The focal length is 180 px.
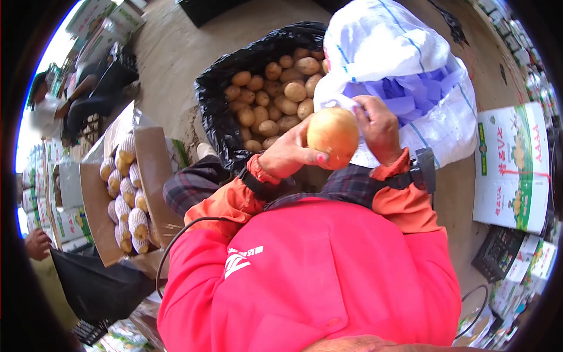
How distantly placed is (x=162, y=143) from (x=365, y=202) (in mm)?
710

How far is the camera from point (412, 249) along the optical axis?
0.648 ft

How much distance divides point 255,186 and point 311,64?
47.5 cm

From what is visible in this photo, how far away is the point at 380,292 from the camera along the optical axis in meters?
0.136

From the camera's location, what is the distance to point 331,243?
19.9 centimetres

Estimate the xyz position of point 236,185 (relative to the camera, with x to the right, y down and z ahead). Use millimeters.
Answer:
(-88, 15, 278)

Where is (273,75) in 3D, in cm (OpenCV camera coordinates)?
(-7.5, -39.9, 63.8)

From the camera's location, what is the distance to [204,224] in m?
0.270

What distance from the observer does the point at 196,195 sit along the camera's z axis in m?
0.388

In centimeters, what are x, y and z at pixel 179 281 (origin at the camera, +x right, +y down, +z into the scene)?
(-13.8, 12.9, 15.9)

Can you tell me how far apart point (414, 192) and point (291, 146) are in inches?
8.21

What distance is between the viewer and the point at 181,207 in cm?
36.8

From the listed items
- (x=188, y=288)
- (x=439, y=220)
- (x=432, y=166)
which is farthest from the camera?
(x=439, y=220)

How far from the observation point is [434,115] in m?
0.306

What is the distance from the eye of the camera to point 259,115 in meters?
0.653

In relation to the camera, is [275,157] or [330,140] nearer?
[330,140]

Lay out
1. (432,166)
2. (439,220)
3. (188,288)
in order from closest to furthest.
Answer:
(188,288), (432,166), (439,220)

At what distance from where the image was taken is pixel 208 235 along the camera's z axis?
0.789ft

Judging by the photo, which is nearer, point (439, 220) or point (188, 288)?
point (188, 288)

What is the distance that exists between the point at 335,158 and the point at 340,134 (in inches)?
1.42

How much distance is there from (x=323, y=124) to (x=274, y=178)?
0.399ft

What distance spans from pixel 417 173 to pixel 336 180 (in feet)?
0.861
